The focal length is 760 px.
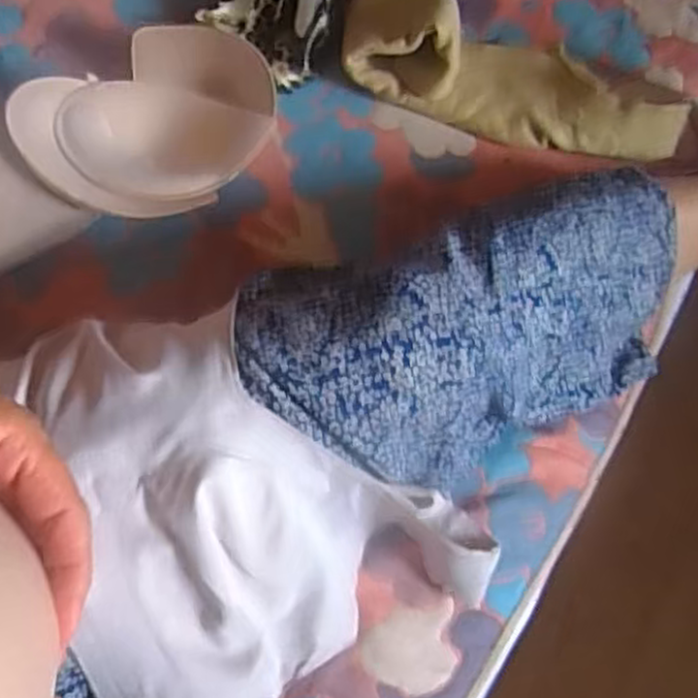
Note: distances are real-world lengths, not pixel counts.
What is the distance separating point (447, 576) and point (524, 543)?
0.240 ft

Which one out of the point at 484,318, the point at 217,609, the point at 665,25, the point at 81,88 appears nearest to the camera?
the point at 217,609

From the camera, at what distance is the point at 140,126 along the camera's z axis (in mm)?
572

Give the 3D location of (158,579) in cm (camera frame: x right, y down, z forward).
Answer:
(-9.3, 11.1, 37.1)

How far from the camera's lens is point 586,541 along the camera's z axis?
99.7 centimetres

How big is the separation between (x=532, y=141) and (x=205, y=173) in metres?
0.277

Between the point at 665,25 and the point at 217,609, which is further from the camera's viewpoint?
the point at 665,25

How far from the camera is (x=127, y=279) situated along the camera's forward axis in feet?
1.831

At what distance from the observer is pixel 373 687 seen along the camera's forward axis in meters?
0.445

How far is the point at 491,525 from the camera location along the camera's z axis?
19.40 inches

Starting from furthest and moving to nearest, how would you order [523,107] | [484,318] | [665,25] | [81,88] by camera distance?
[665,25]
[523,107]
[81,88]
[484,318]

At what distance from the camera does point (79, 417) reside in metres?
0.376

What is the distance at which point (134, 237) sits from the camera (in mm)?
563

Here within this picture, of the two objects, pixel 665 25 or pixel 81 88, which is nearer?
pixel 81 88

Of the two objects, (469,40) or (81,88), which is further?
(469,40)

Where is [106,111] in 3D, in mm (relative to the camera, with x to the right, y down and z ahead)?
(-190, -185, 569)

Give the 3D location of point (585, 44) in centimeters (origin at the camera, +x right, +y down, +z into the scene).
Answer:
(21.8, -28.3, 69.8)

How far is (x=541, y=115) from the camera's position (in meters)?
0.627

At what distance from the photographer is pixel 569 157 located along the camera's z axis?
2.078 feet

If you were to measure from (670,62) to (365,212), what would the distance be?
12.88 inches

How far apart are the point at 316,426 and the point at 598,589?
2.397 ft

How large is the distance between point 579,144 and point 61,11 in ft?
1.554

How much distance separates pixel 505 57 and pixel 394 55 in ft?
0.332
